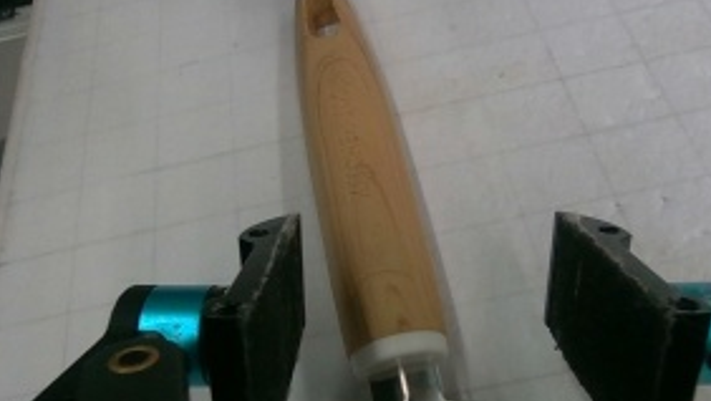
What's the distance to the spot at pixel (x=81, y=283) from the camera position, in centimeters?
14.7 centimeters
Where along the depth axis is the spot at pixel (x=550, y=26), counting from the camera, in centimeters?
16.7 centimeters
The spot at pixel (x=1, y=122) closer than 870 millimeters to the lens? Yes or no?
no
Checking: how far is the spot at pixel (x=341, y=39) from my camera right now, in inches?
6.1 inches
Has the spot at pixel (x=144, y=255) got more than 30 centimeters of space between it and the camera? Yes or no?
no
